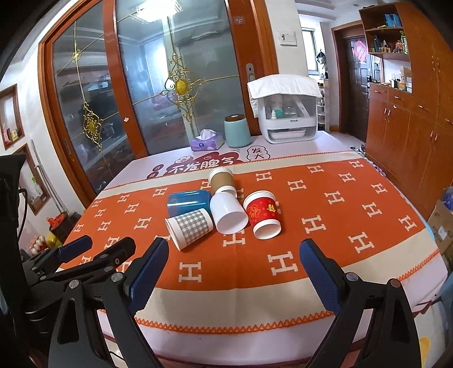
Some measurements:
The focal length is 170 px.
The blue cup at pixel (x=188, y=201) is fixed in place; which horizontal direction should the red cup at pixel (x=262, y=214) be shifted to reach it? left
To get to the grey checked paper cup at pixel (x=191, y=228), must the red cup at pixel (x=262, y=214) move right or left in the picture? left
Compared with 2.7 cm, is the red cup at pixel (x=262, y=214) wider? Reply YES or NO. YES
